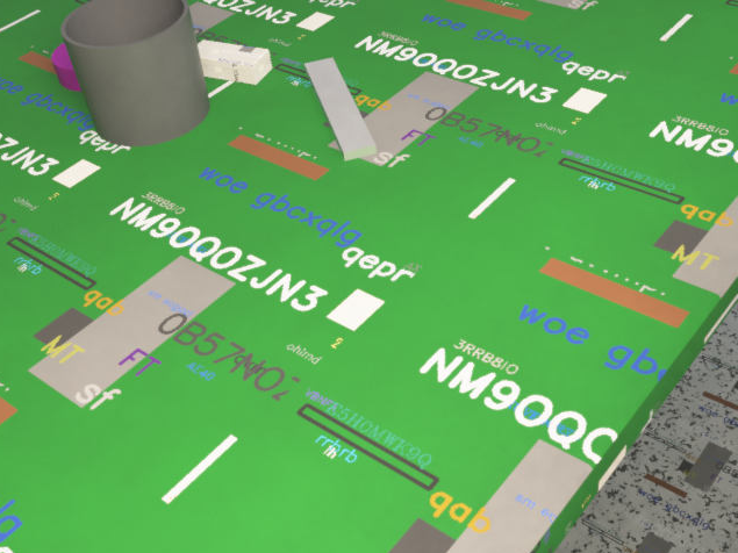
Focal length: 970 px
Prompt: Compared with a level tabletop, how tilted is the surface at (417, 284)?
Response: 0 degrees

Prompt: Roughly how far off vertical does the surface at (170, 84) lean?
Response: 1 degree

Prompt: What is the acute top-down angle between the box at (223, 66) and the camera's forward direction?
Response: 60 degrees

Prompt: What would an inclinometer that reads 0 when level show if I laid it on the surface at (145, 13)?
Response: 89 degrees

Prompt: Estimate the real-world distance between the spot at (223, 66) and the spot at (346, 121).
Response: 13cm

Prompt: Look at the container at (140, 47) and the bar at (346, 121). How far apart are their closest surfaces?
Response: 8cm

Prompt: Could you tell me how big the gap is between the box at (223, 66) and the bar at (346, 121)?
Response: 3cm

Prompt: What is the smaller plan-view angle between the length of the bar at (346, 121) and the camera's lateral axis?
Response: 75 degrees

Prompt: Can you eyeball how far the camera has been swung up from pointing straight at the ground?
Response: 49 degrees

